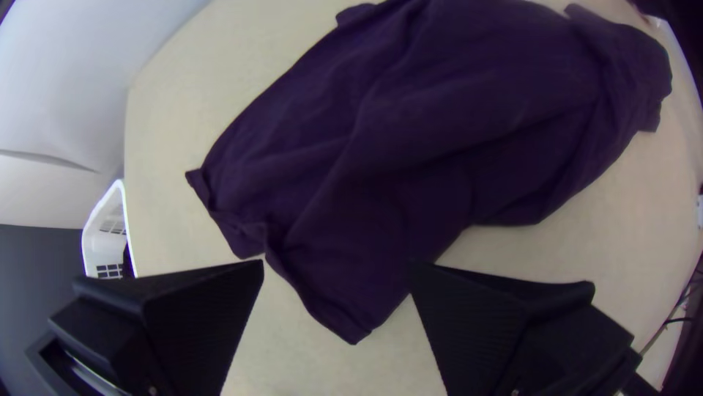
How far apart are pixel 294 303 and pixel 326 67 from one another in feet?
0.719

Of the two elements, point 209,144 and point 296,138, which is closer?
point 296,138

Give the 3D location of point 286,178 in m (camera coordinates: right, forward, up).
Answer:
(-0.039, 0.208, 0.020)

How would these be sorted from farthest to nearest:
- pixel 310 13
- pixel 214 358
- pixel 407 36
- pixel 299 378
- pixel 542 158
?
pixel 310 13, pixel 299 378, pixel 407 36, pixel 542 158, pixel 214 358

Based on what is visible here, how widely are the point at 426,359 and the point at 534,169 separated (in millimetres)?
175

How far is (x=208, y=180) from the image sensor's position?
0.252 meters

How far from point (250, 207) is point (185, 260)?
134 mm

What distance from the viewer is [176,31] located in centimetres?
34.3

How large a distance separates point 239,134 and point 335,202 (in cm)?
13.8

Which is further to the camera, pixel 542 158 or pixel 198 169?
pixel 198 169

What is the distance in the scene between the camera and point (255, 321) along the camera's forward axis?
22.9 centimetres

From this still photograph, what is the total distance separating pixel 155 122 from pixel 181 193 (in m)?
0.157

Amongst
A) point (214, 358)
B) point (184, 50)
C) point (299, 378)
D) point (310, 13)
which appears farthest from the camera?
point (184, 50)

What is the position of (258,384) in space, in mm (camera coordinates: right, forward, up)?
(-86, 224, -206)

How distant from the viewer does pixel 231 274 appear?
0.079 m

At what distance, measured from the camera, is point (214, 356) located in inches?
2.55

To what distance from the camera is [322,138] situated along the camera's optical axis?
20.3cm

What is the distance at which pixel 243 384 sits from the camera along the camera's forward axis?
230 millimetres

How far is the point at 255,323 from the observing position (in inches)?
9.01

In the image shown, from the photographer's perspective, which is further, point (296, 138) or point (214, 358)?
point (296, 138)

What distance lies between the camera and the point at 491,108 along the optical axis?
0.134 m

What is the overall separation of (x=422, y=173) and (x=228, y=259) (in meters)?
0.203

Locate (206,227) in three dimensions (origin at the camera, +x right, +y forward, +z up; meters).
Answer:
(-0.142, 0.257, -0.028)
